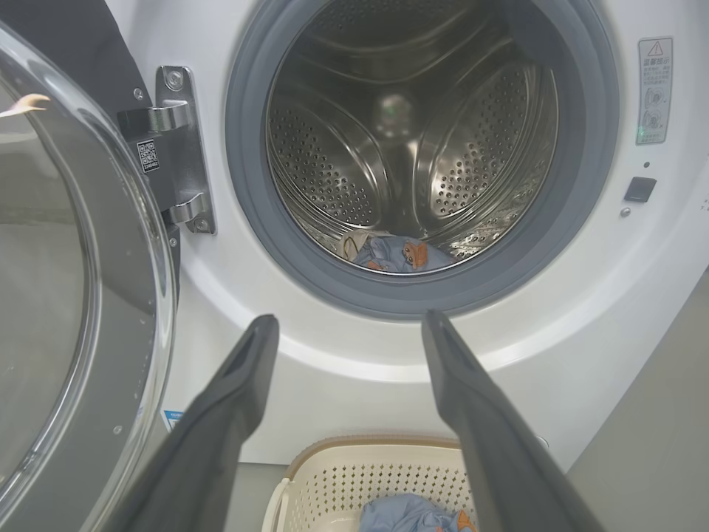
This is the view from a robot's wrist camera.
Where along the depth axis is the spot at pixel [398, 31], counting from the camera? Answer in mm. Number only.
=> 500
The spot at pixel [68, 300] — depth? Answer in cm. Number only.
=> 21.5
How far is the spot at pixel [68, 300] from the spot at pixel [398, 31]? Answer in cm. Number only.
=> 51.0
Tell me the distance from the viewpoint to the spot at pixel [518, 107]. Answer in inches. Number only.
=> 22.6
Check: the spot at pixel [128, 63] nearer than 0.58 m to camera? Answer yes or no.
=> yes
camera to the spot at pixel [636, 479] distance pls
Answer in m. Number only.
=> 0.556
